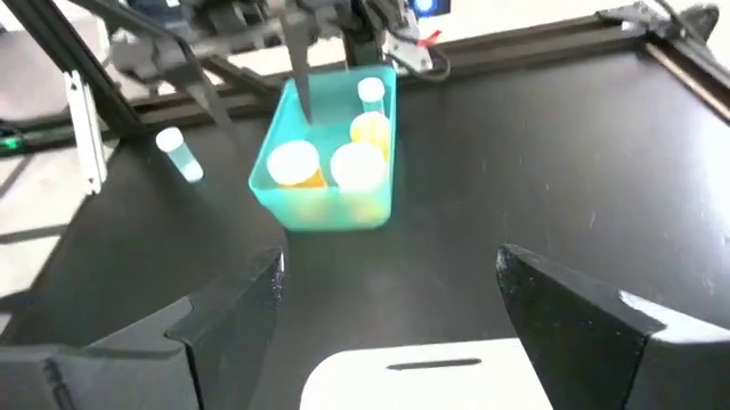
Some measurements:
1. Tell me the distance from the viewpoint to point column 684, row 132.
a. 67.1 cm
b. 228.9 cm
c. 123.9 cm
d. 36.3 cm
d.
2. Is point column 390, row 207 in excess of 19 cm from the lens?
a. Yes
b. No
a.
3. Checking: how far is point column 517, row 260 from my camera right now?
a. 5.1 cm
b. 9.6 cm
b.
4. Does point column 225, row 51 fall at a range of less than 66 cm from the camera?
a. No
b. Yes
b.
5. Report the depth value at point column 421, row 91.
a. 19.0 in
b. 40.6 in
a.
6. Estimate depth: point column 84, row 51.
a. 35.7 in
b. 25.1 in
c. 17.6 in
c.
